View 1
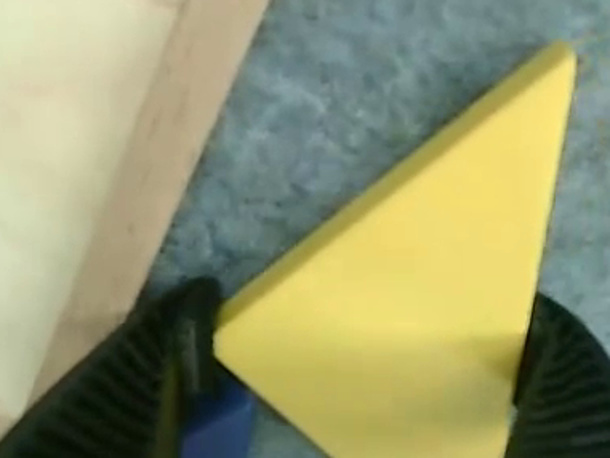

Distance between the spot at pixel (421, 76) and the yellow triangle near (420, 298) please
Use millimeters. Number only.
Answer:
31
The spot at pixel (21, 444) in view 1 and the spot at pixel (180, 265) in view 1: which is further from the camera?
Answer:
spot at pixel (180, 265) in view 1
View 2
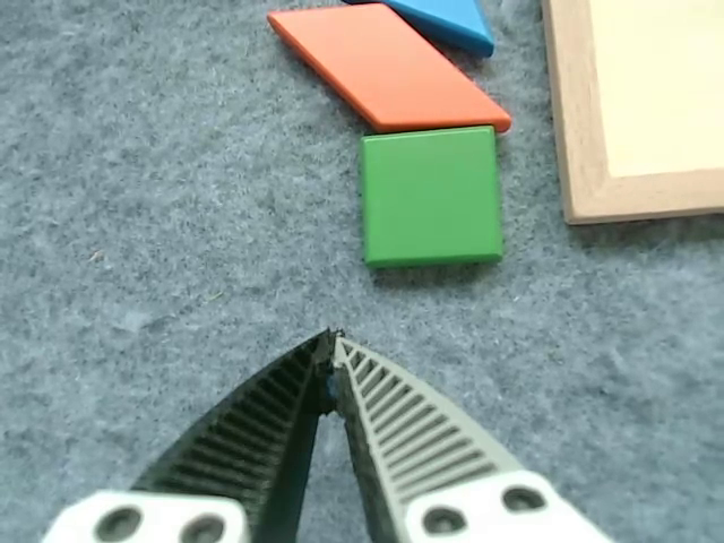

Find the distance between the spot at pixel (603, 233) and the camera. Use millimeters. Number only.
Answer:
132
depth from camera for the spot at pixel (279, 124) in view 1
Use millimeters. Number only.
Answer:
102
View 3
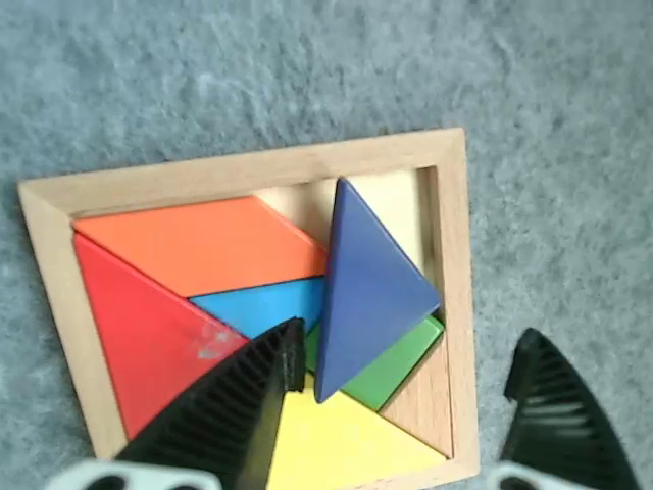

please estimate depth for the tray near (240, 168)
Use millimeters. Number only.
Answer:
124
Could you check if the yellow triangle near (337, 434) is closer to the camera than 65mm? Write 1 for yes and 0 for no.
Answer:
0
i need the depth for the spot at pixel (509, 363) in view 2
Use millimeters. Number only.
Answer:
131
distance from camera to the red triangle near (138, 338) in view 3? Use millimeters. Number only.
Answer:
129
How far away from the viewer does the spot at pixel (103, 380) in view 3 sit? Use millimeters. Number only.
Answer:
130
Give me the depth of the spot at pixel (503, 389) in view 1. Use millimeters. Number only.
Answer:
110
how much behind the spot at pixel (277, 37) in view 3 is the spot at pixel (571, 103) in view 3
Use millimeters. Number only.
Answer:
22
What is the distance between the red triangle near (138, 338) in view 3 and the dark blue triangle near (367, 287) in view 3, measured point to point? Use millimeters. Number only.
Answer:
66
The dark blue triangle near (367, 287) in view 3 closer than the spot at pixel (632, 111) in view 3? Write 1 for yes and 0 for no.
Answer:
1
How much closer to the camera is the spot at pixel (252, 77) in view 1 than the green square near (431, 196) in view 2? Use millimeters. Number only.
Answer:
31
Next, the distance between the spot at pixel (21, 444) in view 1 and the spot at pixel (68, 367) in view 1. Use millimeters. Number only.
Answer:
28
